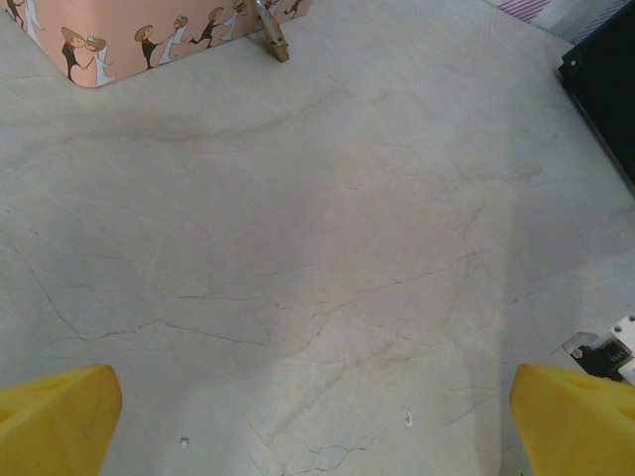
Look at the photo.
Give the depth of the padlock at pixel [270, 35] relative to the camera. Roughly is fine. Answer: approx. 0.30 metres
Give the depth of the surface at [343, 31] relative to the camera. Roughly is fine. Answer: approx. 0.39 metres
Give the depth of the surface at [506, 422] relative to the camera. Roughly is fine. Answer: approx. 0.28 metres
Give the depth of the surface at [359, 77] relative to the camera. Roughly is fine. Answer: approx. 0.37 metres
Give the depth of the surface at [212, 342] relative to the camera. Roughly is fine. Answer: approx. 0.21 metres
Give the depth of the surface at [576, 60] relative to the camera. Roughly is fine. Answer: approx. 0.56 metres
